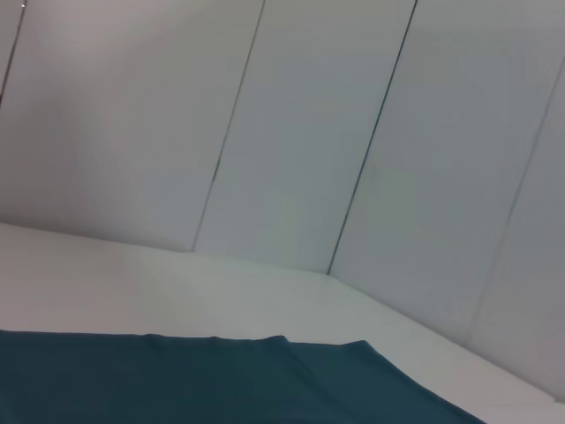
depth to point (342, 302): 108.1 cm.
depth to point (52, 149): 88.4 cm.
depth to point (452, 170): 110.4 cm.
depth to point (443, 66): 115.7 cm.
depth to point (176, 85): 96.6 cm.
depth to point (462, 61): 112.6 cm.
